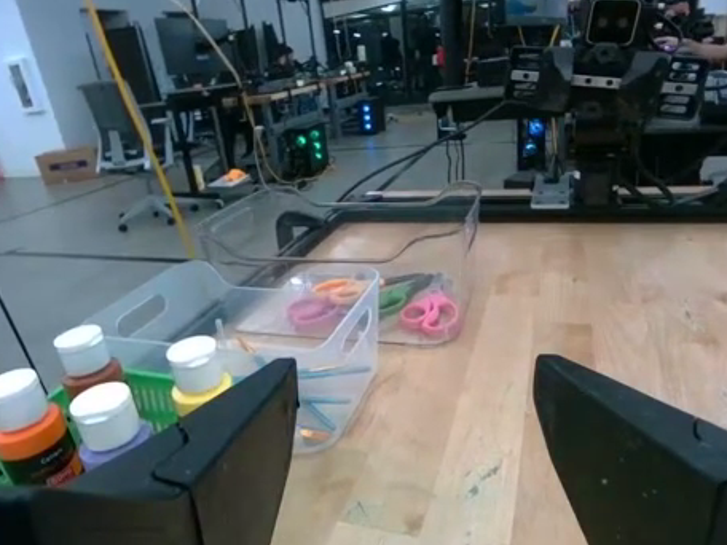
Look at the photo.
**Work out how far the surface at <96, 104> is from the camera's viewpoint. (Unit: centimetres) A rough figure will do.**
It's roughly 386 cm from the lens.

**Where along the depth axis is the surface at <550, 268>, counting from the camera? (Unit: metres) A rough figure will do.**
Looks like 0.57 m.

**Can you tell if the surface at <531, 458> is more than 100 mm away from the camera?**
yes

